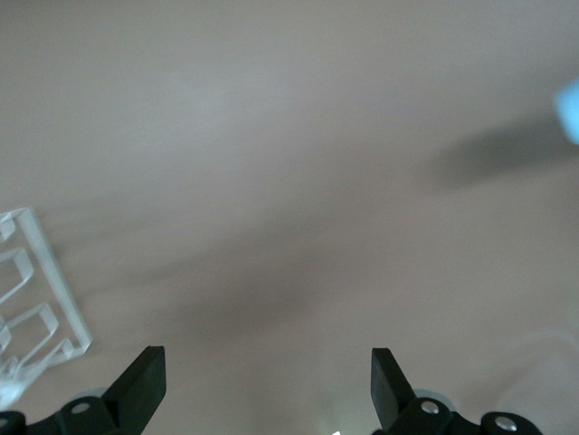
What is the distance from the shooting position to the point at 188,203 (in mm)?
537

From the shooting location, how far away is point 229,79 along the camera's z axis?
1.692ft

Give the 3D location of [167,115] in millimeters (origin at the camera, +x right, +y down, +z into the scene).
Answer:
(-182, -155, 510)

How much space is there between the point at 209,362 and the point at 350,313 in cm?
25.5

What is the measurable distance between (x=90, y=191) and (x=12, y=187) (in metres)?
0.10

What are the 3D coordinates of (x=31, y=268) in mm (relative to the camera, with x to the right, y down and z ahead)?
(-386, 70, 513)

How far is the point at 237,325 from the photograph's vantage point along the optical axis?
0.58 metres

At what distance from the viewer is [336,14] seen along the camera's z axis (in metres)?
0.53

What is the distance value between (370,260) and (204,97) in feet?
1.23

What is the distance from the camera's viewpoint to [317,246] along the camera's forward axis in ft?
1.92

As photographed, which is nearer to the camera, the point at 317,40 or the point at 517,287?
the point at 317,40

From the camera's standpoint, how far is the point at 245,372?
1.973ft

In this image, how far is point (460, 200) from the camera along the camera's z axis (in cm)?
61.3

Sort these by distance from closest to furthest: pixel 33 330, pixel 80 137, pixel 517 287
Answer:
pixel 80 137 < pixel 33 330 < pixel 517 287

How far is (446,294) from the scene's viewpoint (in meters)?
0.64

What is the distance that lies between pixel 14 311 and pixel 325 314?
48.1 centimetres

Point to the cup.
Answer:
(571, 109)

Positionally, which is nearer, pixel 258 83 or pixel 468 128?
pixel 258 83
